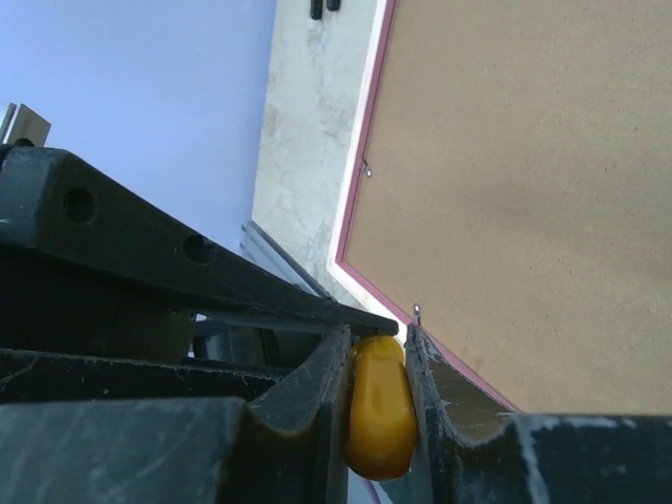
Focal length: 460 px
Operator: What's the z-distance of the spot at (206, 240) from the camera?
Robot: 13.0 cm.
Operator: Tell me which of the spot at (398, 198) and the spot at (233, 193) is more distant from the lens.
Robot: The spot at (233, 193).
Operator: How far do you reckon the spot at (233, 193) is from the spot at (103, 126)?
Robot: 18.5 cm.
